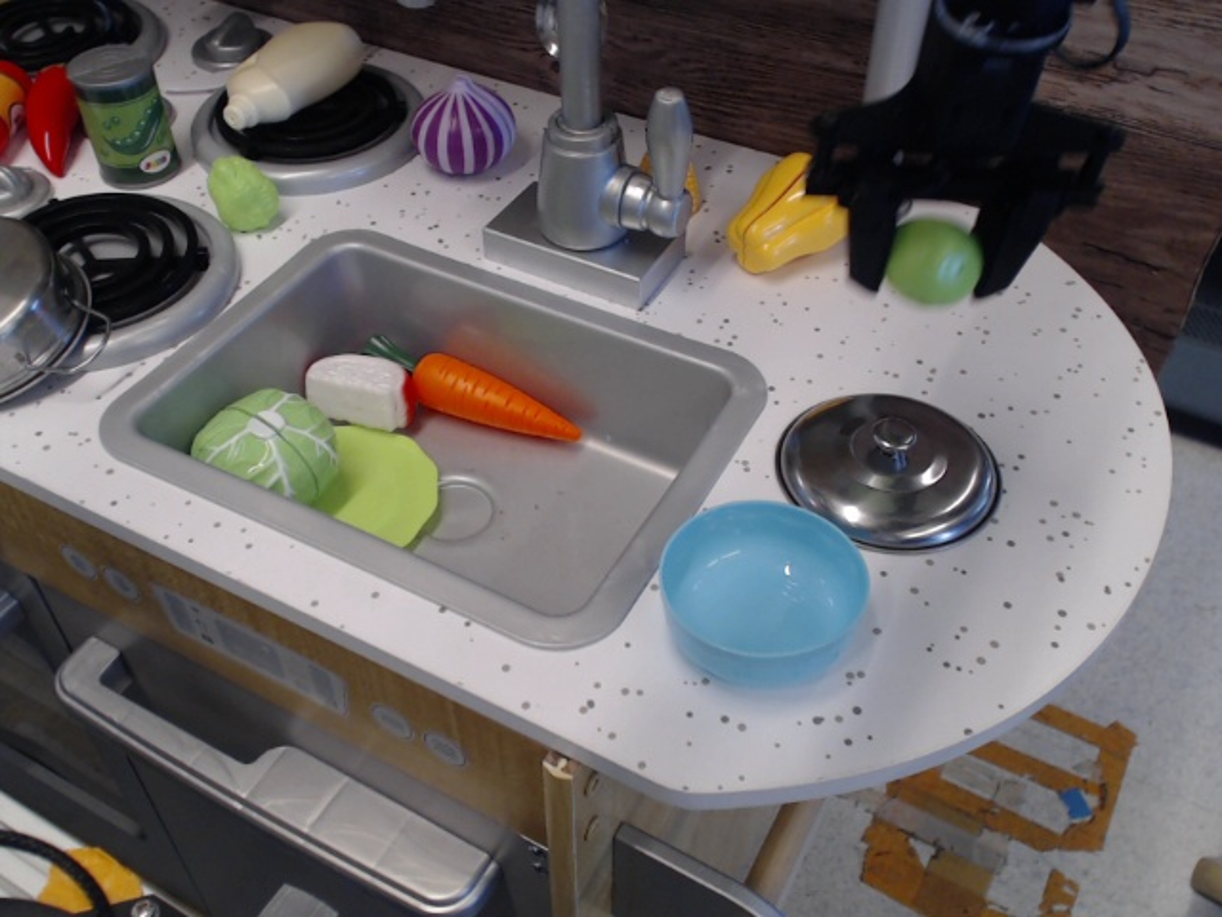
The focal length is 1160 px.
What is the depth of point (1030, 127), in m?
0.392
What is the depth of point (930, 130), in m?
0.378
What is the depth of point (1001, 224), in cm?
41.1
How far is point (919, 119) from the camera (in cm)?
39.4
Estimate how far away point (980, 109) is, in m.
0.368
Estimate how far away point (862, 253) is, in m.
0.416
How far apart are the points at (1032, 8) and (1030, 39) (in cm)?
1.2
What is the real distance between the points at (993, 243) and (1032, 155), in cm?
4.3
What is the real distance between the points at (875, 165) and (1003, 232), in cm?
5.3
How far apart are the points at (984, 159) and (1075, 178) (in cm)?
4.4
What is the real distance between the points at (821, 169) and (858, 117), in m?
0.020
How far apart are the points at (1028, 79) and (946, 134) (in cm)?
3.0
